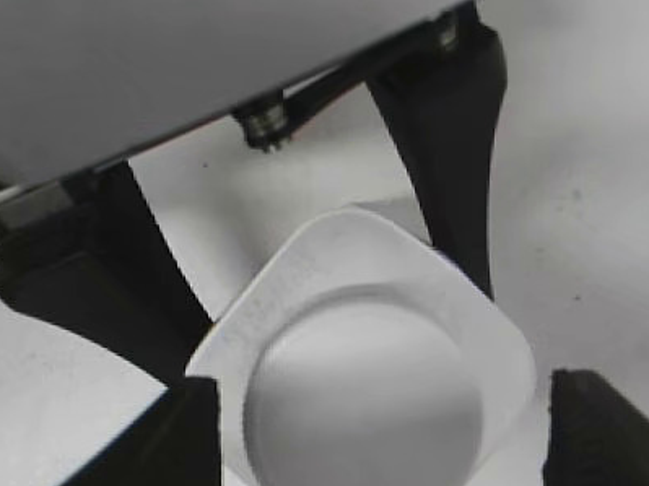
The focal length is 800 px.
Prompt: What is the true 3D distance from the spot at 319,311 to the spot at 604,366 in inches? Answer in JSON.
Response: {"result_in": 5.8}

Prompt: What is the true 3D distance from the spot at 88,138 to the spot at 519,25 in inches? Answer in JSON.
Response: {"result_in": 7.6}

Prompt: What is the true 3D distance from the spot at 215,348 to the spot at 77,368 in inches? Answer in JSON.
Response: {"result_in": 4.3}

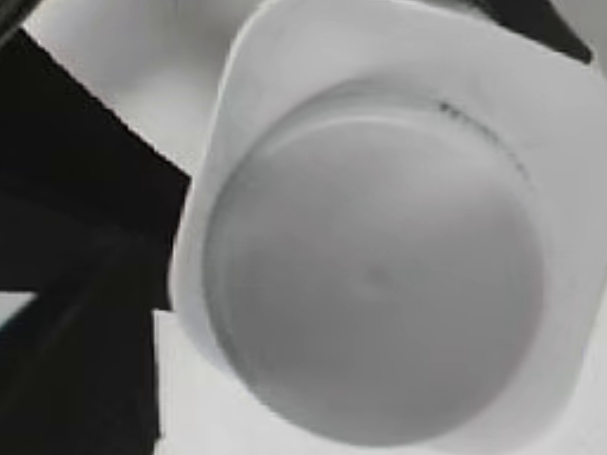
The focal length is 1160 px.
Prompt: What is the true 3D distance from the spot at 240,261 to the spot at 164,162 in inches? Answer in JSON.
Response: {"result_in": 2.9}

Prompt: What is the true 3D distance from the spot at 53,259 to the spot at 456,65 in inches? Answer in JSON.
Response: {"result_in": 2.6}

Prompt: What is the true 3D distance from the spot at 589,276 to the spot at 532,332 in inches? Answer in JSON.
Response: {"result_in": 1.0}

